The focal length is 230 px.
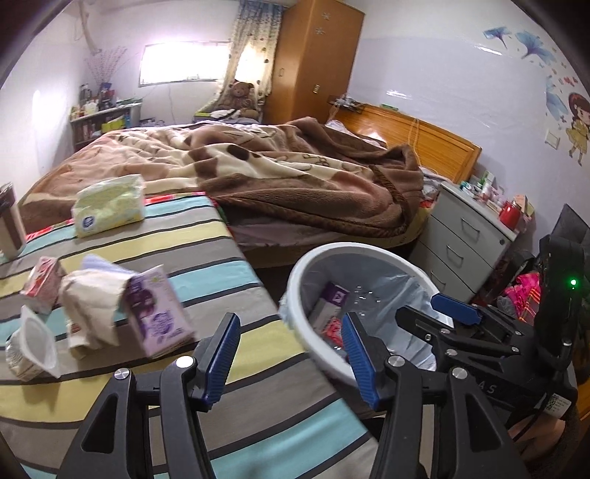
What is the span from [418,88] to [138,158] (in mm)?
1742

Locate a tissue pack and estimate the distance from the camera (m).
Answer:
(110, 208), 0.271 m

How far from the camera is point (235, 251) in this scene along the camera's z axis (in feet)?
0.993

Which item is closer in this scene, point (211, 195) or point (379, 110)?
point (211, 195)

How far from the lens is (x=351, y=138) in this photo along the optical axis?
3.192 ft

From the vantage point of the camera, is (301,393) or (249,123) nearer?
(301,393)

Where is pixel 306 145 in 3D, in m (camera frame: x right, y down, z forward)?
(0.065, -0.544, 0.994)

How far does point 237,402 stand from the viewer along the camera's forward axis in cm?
15.7

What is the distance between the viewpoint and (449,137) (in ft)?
3.066

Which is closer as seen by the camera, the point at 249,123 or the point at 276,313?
the point at 276,313

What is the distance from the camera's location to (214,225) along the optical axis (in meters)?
0.339

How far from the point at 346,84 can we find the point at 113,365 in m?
2.410

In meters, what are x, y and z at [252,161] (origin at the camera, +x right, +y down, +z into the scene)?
(-0.131, -0.313, 0.678)

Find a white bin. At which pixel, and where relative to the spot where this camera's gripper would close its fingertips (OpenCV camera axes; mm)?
[295, 283], offset (3, -5, 135)

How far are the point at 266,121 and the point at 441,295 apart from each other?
8.453 feet

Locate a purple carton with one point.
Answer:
(155, 313)

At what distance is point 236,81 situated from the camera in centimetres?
181.4

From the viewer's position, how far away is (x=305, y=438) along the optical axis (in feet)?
0.463

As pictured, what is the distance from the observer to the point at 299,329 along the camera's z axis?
0.219m

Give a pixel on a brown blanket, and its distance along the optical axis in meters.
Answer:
(295, 173), 0.699 meters

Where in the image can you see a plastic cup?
[33,346]

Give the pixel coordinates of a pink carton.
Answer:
[42, 282]

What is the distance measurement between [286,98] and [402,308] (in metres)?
2.191
